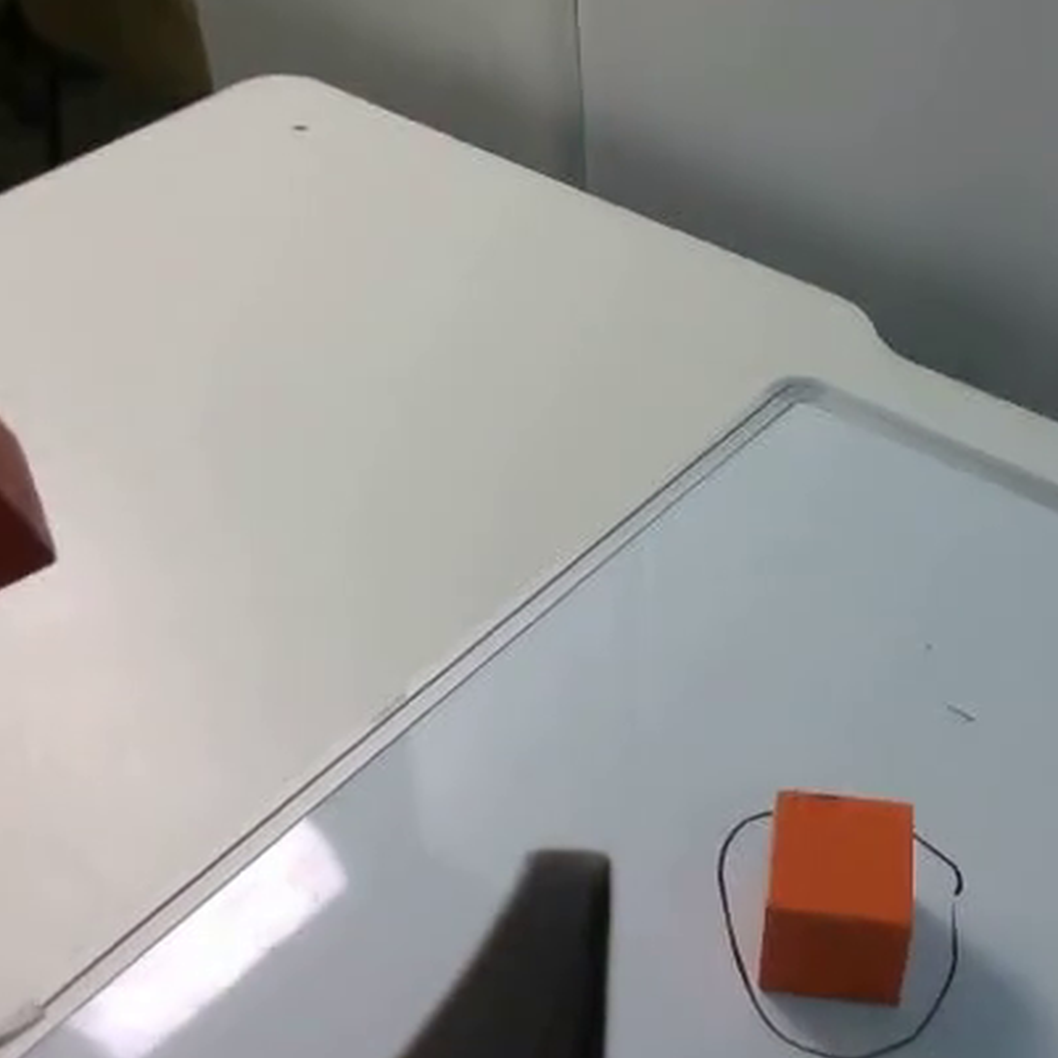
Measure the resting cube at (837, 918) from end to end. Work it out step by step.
True span ≈ 6.8 cm
Edges: (830, 995), (850, 799)
Span in the image = √((850 − 830)² + (995 − 799)²) = 197 px
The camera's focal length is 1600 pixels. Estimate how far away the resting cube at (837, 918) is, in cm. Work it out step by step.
Depth = focal length × true span ÷ span in the image = 1600 × 6.8 ÷ 197 = 55.2 cm
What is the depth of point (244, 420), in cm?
82.1
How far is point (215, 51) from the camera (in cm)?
127.1
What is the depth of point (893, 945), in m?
0.54
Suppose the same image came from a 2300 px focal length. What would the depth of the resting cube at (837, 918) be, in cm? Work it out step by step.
Depth = focal length × true span ÷ span in the image = 2300 × 6.8 ÷ 197 = 79.4 cm
